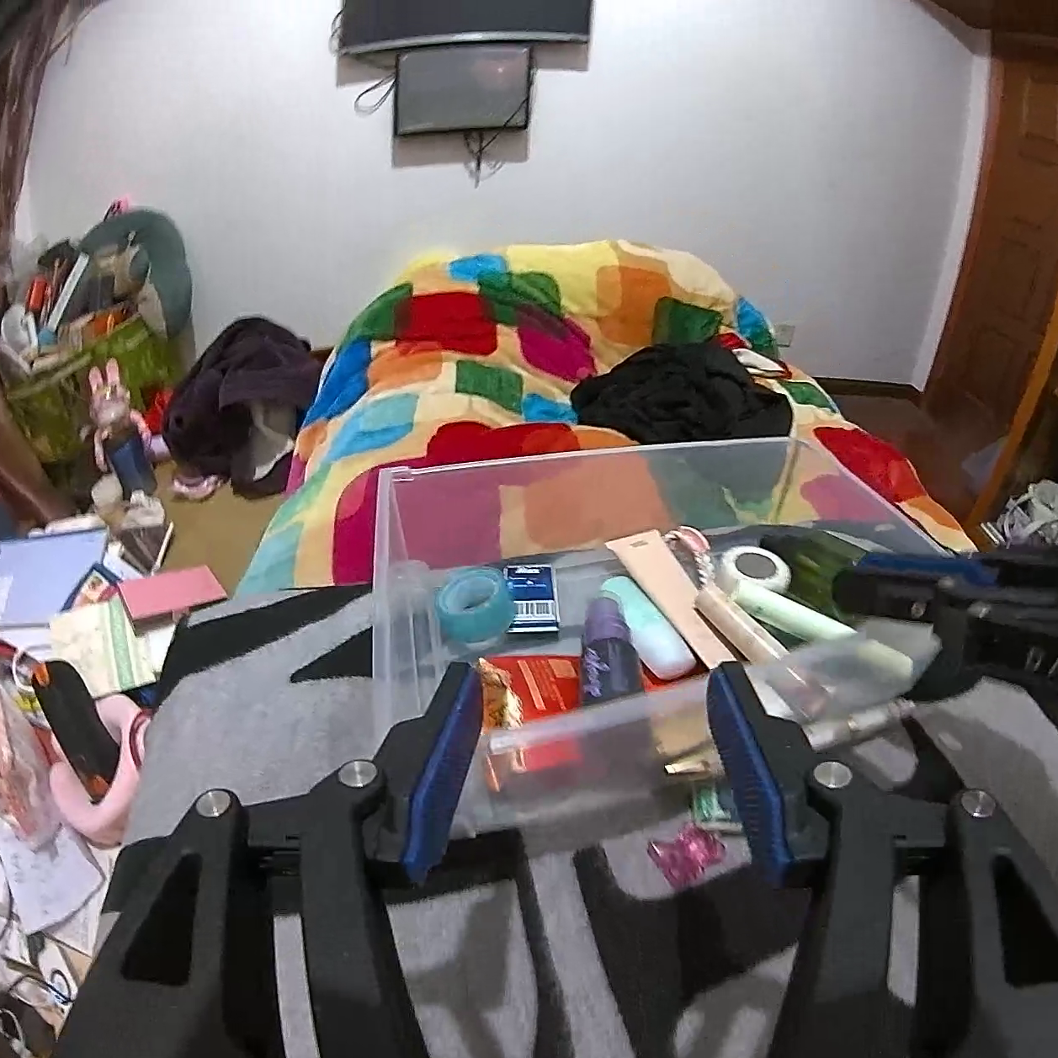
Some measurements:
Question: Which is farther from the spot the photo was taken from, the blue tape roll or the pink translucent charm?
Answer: blue tape roll

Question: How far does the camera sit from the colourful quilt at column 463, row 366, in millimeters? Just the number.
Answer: 680

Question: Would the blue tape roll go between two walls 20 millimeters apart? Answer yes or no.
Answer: no

